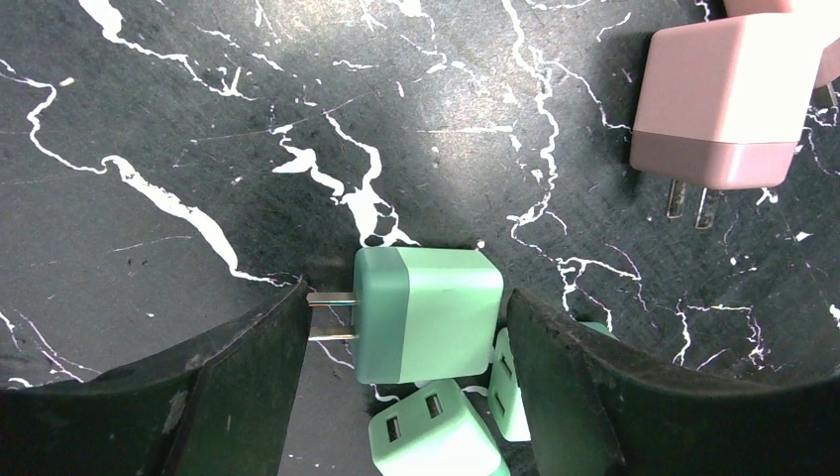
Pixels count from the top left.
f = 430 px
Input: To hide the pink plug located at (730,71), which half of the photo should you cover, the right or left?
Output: right
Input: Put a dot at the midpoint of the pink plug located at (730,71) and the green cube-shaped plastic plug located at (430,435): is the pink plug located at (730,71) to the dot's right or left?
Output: right
